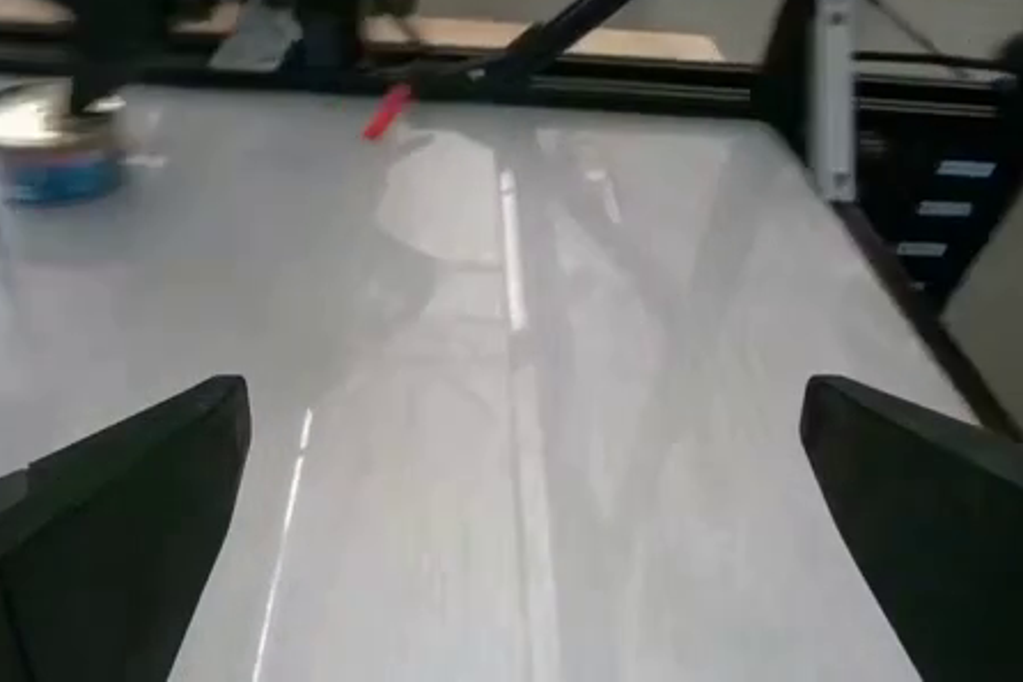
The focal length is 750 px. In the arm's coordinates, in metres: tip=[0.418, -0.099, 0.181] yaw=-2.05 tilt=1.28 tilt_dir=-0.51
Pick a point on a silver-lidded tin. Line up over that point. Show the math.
Silver-lidded tin: pixel (51, 150)
Where the gripper would land: below the picture
Offset right in the picture ≈ -0.237 m
Offset up in the picture ≈ 0.309 m
Picture right, in the arm's axes = (cos(yaw), sin(yaw)) = (cos(-2.05), sin(-2.05)) = (-0.461, -0.887)
Picture up, in the arm's axes = (-sin(yaw), cos(yaw)) = (0.887, -0.461)
Move = offset right × picture right + offset up × picture up = -0.237 × (-0.461, -0.887) + 0.309 × (0.887, -0.461) = (0.383, 0.068) m
Target = tip + move = (0.418, -0.099) + (0.383, 0.068) = (0.801, -0.031) m
Length of the move = √(0.383² + 0.068²) = 0.389 m
Lined up already (within 0.02 m)? 0.389 ≥ 0.02, so no
